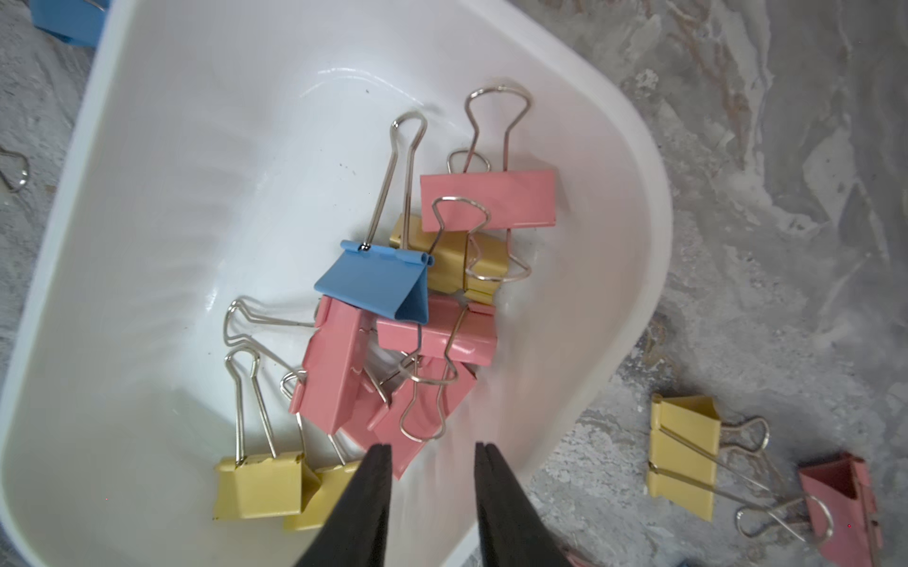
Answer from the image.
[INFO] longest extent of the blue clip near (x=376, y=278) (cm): 4.4
